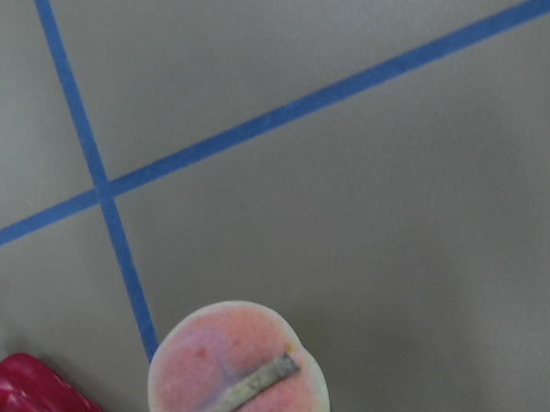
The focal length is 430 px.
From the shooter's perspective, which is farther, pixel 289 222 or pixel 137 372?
pixel 137 372

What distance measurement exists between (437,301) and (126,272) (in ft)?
0.58

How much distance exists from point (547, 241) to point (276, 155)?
0.14 m

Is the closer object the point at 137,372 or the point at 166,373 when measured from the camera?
the point at 166,373

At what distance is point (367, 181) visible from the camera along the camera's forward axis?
0.739 feet

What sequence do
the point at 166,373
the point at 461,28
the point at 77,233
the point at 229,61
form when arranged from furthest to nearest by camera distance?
1. the point at 77,233
2. the point at 229,61
3. the point at 461,28
4. the point at 166,373

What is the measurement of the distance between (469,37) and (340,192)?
0.10m

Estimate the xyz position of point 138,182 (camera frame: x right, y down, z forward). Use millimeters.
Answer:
(-81, -14, 259)

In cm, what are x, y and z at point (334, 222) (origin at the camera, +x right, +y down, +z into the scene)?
(3.2, 0.9, 22.9)

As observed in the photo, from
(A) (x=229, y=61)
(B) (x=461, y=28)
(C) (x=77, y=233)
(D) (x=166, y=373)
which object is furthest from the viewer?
(C) (x=77, y=233)

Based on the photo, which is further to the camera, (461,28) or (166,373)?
(461,28)

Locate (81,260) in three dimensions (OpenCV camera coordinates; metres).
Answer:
(-0.119, 0.033, 0.268)

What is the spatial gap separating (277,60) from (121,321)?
17.7 centimetres

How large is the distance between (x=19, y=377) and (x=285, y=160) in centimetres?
19.8

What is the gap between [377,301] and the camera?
223 millimetres

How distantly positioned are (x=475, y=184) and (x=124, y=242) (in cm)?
19.7

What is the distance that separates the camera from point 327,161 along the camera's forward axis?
23.1 centimetres

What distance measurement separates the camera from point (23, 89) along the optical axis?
281mm

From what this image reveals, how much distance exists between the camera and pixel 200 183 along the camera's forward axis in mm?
249

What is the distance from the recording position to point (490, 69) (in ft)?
0.69

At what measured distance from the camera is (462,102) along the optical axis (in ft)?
0.70

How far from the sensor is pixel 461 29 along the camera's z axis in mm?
215

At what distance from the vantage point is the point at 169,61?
25.5 cm
